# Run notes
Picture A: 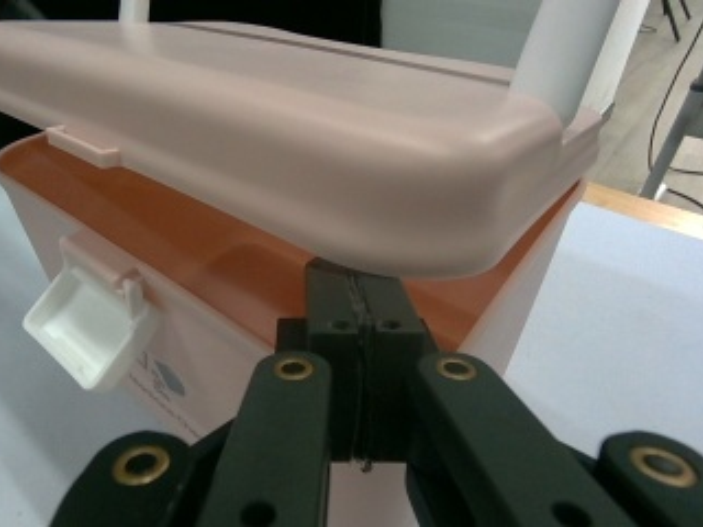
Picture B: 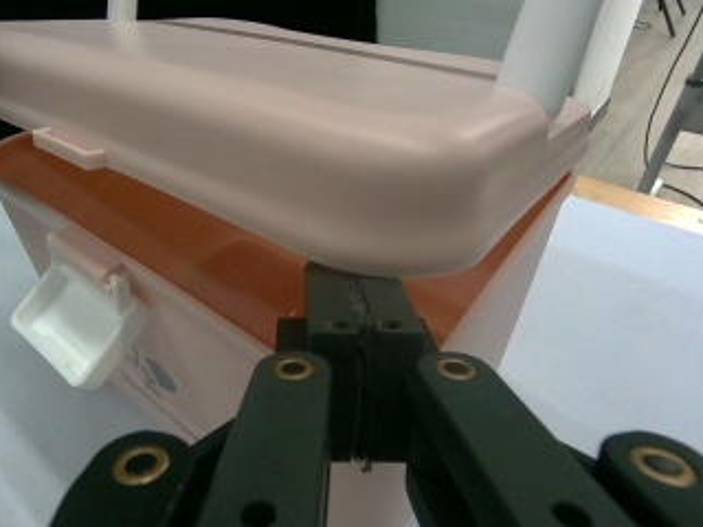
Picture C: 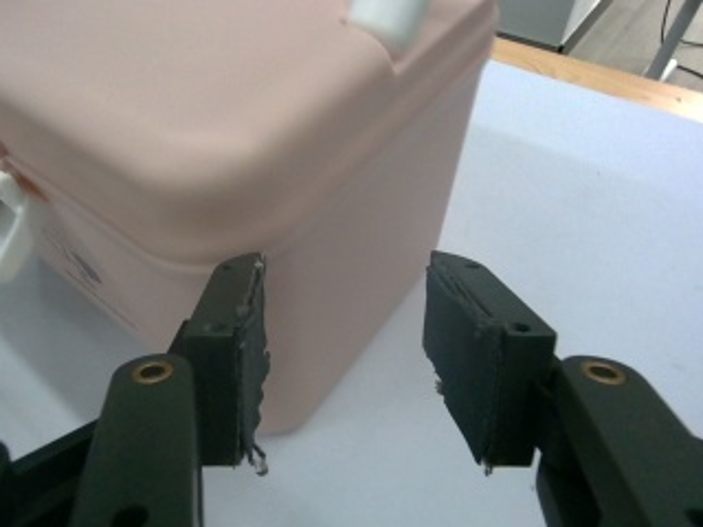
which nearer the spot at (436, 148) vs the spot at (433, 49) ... The spot at (433, 49).
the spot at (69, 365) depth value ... 22.9cm.
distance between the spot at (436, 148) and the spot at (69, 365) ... 20.4cm.
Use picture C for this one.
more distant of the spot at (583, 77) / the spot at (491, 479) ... The spot at (583, 77).
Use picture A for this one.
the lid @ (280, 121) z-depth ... 7.6cm.
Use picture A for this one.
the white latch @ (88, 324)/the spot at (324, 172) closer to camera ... The spot at (324, 172).
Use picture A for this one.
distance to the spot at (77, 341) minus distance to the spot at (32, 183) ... -3.2cm.
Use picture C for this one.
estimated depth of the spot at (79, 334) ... 23.9cm.
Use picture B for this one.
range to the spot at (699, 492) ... 5.4cm.
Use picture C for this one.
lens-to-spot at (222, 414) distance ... 7.2cm.
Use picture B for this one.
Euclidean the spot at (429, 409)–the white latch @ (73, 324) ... 13.1cm.
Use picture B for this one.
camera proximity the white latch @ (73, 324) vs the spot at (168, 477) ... The spot at (168, 477).
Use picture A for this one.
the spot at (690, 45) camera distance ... 298.8cm.
